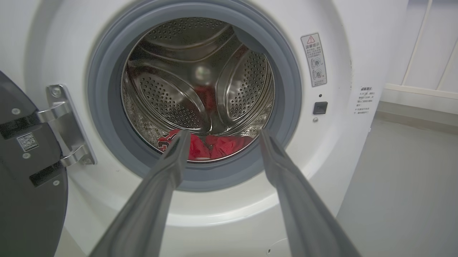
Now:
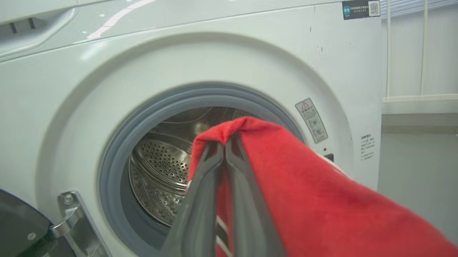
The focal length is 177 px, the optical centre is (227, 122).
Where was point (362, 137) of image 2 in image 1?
[362, 89]
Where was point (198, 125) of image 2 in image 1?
[200, 68]
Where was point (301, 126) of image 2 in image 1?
[302, 64]
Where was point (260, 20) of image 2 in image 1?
out of view
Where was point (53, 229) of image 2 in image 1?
[38, 113]
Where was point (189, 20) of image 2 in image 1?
out of view
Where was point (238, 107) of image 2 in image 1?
[240, 25]
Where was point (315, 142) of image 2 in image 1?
[312, 85]
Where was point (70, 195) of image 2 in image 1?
[58, 88]
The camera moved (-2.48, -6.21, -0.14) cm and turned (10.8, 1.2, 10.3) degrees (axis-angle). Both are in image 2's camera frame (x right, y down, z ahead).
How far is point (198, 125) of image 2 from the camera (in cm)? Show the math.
Same point in image 1: (200, 68)
Lens distortion: small
With the camera's turn undone = (200, 68) rotated by (-10.8, -1.2, -10.3) degrees = (191, 108)
Shift in y = 108 − 125 = -17 px
Pixels from centre = 108 − 122 = -14 px
Depth = (focal length × move down − pixels from centre × move ahead) ÷ shift = (177 × (-6.21) − (-14) × (-0.14)) ÷ (-17) = (-1099.17 − 1.96) ÷ (-17) = -1101.13 ÷ (-17) = 64.8 cm
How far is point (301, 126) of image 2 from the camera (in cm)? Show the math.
Same point in image 1: (302, 64)
Lens distortion: small
With the camera's turn undone = (302, 64) rotated by (-10.8, -1.2, -10.3) degrees = (286, 88)
Shift in y = 88 − 126 = -38 px
Pixels from centre = 88 − 122 = -34 px
Depth = (focal length × move down − pixels from centre × move ahead) ÷ shift = (177 × (-6.21) − (-34) × (-0.14)) ÷ (-38) = (-1099.17 − 4.76) ÷ (-38) = -1103.93 ÷ (-38) = 29.1 cm
